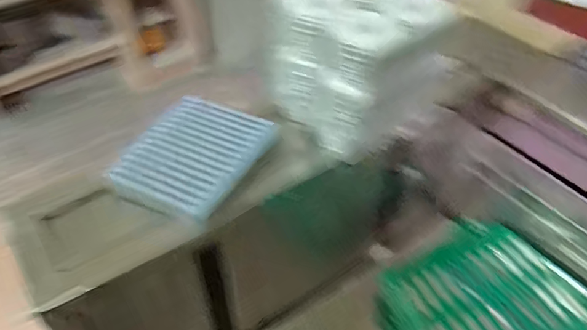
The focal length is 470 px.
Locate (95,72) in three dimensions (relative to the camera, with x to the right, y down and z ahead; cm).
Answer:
(-108.0, -50.1, 253.8)

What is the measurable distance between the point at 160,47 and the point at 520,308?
7.587 feet

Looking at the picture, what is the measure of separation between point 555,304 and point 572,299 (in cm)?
2.4

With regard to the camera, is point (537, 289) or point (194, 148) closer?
point (194, 148)

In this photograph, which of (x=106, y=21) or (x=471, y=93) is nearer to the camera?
(x=471, y=93)

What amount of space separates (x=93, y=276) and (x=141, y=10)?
2115 millimetres

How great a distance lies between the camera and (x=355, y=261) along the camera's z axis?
0.81 meters

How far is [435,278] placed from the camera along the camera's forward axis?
2.198 feet

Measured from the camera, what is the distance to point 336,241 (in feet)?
2.61

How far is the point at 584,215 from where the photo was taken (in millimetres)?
687

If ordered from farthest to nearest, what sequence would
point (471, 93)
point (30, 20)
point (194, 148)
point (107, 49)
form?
point (107, 49), point (30, 20), point (471, 93), point (194, 148)

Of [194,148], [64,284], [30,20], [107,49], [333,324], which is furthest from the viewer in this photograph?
[107,49]

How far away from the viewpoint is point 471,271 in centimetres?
68.3

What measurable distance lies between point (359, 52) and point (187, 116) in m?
0.22

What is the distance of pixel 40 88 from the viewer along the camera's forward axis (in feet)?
8.06

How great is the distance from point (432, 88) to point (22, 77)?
2.26 m

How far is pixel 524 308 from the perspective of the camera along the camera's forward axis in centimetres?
65.8

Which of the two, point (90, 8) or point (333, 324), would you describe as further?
point (90, 8)

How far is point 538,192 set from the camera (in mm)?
706

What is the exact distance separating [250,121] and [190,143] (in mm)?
73

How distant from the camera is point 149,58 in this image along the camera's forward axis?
8.496 ft

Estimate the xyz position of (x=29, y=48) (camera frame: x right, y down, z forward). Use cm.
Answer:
(-127.3, -56.4, 224.7)

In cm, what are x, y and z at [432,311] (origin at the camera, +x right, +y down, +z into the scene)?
(18.7, 19.6, 63.9)
